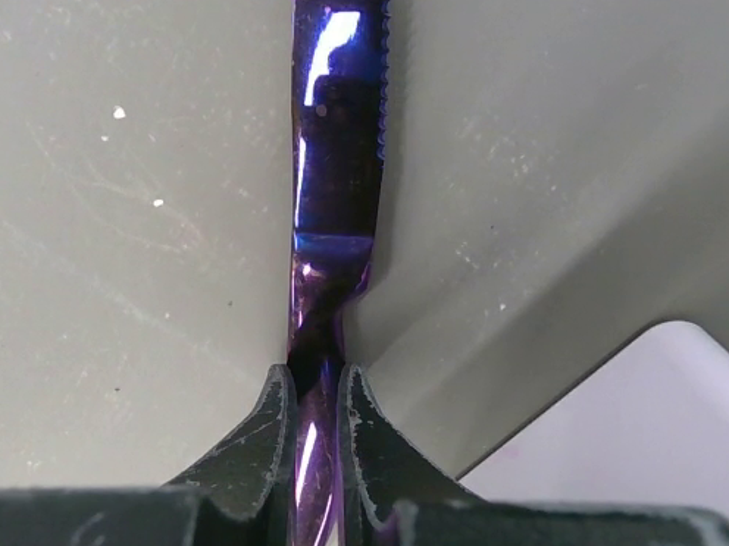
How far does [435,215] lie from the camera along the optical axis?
13.5cm

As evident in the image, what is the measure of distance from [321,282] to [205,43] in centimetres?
5.7

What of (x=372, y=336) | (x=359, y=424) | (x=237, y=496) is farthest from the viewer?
(x=372, y=336)

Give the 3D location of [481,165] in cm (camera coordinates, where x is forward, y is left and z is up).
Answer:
(13.0, -2.6, 2.4)

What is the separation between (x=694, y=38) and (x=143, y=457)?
0.569 ft

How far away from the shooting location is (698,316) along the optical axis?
145mm

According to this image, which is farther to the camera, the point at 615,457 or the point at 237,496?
the point at 615,457

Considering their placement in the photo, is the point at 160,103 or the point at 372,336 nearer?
the point at 160,103

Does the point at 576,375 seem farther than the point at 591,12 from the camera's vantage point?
Yes

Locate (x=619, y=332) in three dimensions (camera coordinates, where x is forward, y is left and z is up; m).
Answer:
(0.147, -0.064, -0.015)

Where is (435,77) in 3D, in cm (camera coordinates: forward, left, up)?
(12.3, -1.5, 4.1)

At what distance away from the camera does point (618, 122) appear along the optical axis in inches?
4.96

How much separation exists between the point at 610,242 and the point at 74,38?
0.417ft

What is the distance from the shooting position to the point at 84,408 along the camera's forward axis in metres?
0.160

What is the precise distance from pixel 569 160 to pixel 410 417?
78mm

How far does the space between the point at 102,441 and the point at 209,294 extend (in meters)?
0.062

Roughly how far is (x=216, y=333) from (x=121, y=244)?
3.3 centimetres

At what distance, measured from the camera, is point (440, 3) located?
0.117 metres

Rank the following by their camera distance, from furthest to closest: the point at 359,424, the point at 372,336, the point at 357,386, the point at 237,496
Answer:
the point at 372,336 > the point at 357,386 > the point at 359,424 > the point at 237,496

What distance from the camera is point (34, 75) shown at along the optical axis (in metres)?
0.123

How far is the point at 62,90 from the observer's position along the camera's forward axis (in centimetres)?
12.4

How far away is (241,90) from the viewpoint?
0.124 meters

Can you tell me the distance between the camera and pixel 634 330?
0.146 metres
